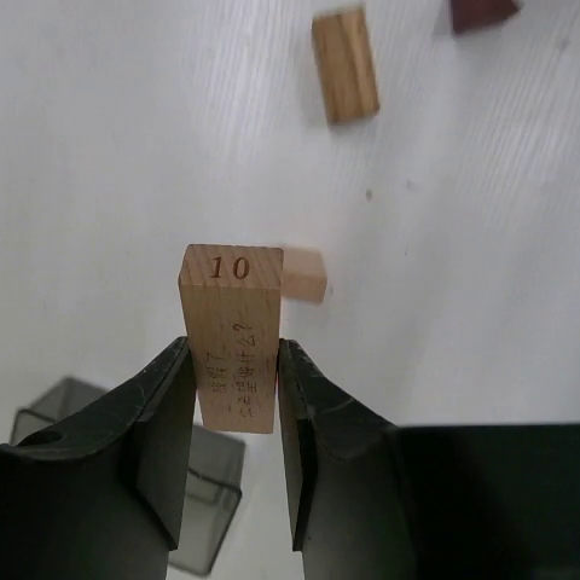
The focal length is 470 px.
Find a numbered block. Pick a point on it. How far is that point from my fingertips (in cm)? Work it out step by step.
Where the fingertips would meet: at (234, 348), depth ≈ 14.9 cm
Numbered block: at (230, 284), depth ≈ 11.3 cm
Ahead = object depth - fingertip depth = 11.3 - 14.9 = -3.6 cm
Right of the fingertips ≈ 0.0 cm
Down from the fingertips ≈ -1.9 cm
Total distance = √(ahead² + right² + down²) = √((-3.6)² + 0.0² + (-1.9)²) = 4.1 cm
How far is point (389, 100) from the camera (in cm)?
30.0
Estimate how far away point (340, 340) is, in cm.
34.4
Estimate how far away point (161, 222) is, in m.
0.333
